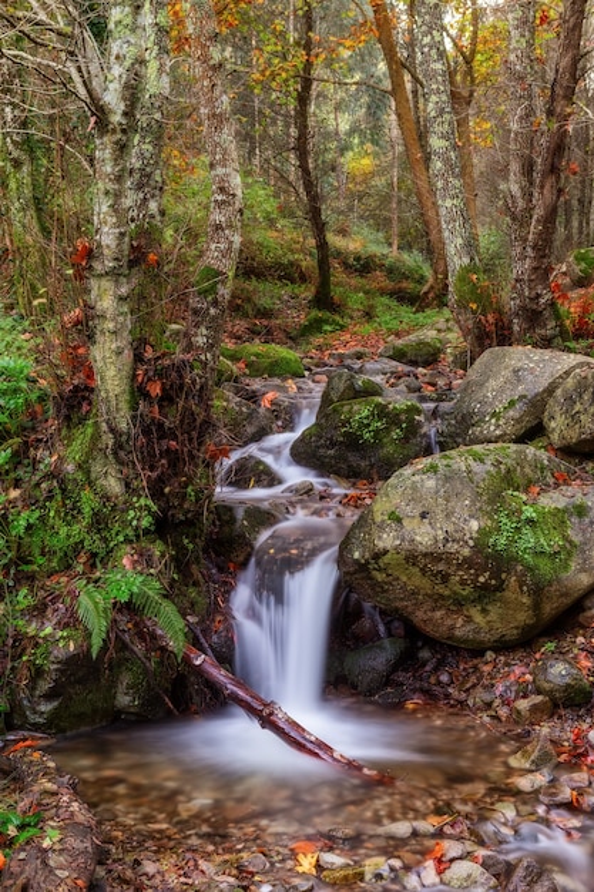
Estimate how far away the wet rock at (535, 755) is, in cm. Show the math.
Edges: (508, 760), (556, 760)
True span: about 29.1 cm
Span in the image = 556 - 508 = 48 px
Focal length: about 710 px
Depth = focal length * true span / span in the image = 710 * 29.1 / 48 = 430.4 cm
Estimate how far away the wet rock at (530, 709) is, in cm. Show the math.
Edges: (512, 709), (553, 709)
True span: about 27.4 cm
Span in the image = 553 - 512 = 41 px
Depth = focal length * true span / span in the image = 710 * 27.4 / 41 = 474.5 cm
